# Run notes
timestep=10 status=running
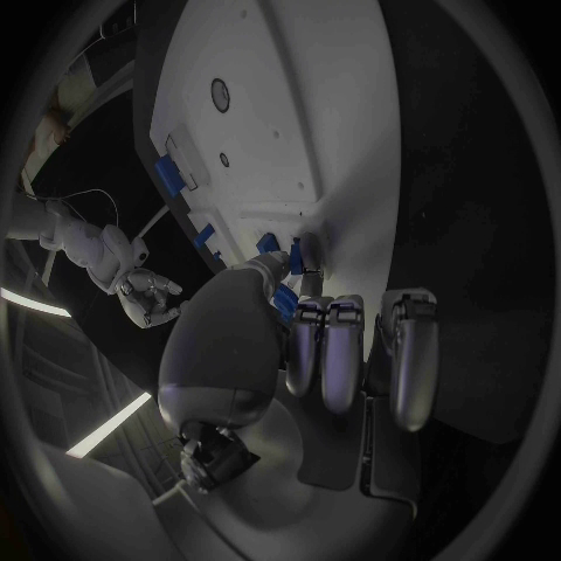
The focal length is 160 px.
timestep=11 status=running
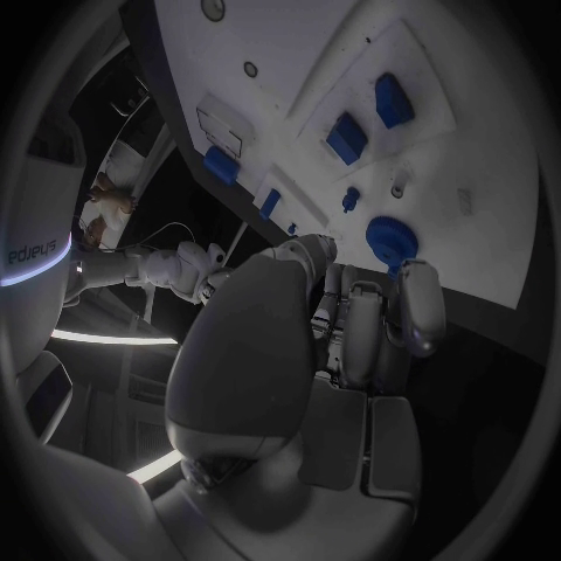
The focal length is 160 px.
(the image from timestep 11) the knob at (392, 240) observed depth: 0.144 meters
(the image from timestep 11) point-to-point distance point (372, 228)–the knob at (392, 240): 0.024 meters
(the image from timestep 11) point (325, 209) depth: 0.212 meters
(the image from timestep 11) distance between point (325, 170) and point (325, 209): 0.075 meters
